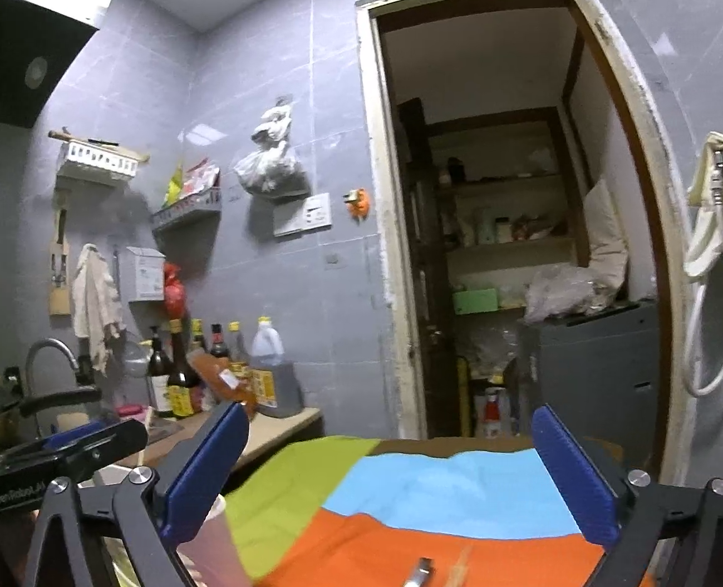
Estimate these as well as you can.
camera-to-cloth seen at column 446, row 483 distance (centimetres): 37.9
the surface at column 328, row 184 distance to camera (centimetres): 85.2
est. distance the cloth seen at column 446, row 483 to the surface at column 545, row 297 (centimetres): 95.9
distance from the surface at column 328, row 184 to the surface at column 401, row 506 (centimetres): 74.6
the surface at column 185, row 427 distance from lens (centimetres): 63.7
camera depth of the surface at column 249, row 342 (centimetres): 94.5
